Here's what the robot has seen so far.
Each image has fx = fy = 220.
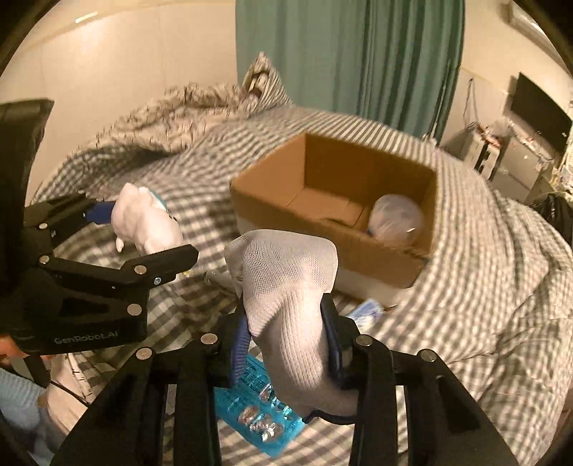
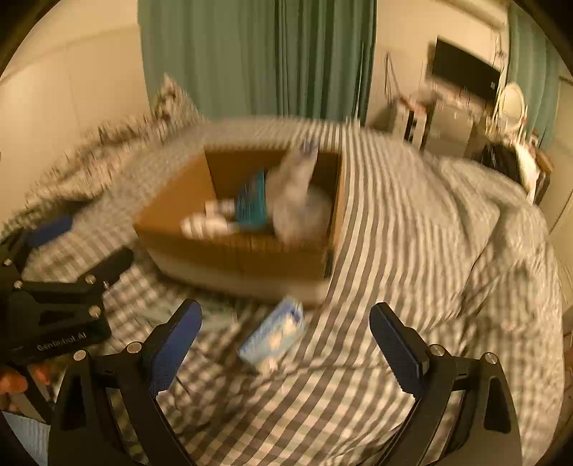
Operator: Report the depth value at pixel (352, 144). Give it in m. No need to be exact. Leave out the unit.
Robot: 0.51
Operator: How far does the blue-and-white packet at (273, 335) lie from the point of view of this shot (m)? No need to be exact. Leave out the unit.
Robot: 0.18
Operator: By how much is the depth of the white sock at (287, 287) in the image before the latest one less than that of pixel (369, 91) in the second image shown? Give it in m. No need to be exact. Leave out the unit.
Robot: 1.51
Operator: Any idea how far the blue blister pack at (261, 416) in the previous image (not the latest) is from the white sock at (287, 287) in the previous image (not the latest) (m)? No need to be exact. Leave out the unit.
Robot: 0.13
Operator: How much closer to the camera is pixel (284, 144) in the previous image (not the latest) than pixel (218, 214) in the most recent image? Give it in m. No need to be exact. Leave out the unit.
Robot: 0.05
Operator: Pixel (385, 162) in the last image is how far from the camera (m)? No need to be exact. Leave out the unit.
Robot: 0.45
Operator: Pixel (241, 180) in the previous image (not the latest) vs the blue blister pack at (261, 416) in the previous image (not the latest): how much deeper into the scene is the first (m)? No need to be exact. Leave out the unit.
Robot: 0.10
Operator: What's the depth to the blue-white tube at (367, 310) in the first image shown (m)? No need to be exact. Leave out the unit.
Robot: 0.19
